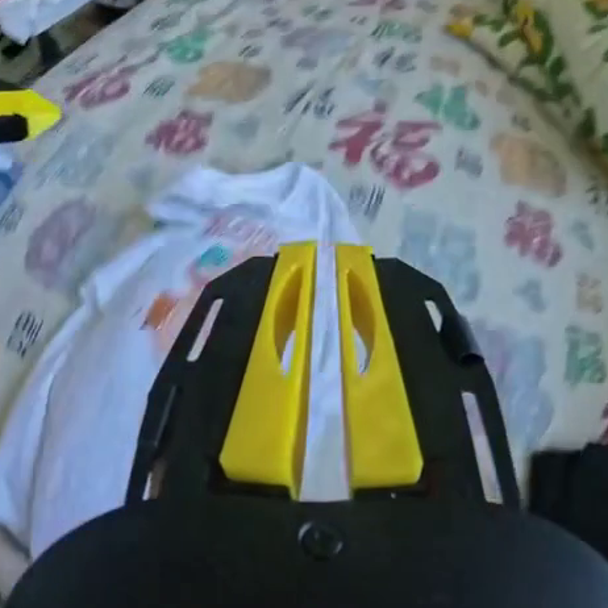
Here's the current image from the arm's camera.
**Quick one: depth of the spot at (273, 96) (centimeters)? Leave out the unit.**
63.5

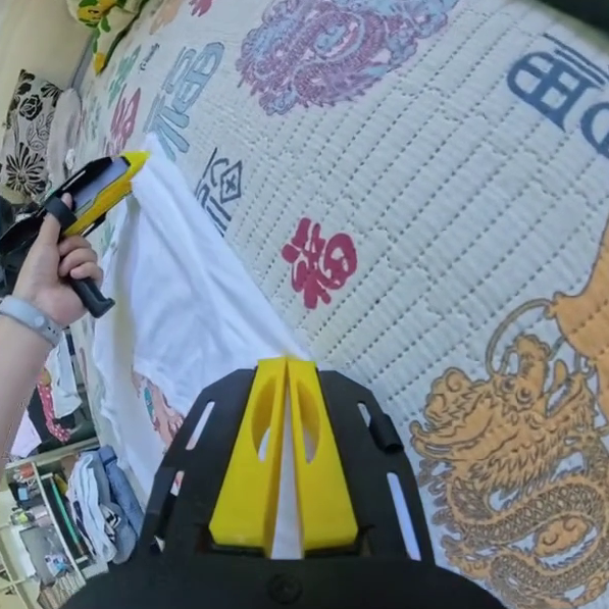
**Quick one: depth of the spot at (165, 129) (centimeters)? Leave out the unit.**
26.6

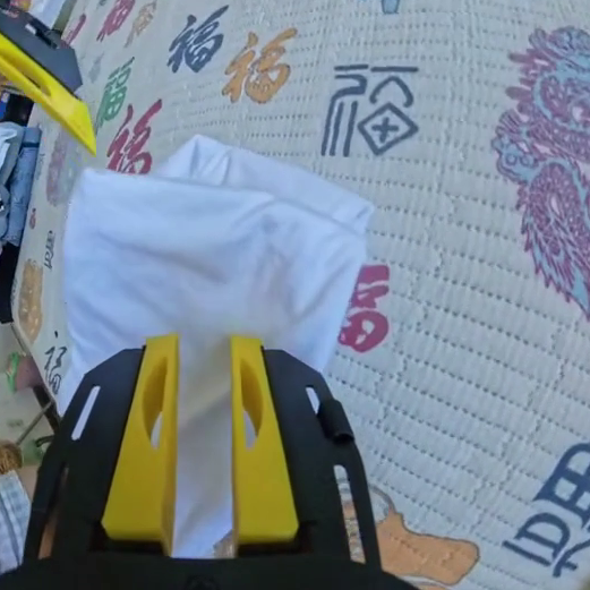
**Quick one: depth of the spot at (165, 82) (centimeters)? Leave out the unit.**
25.9

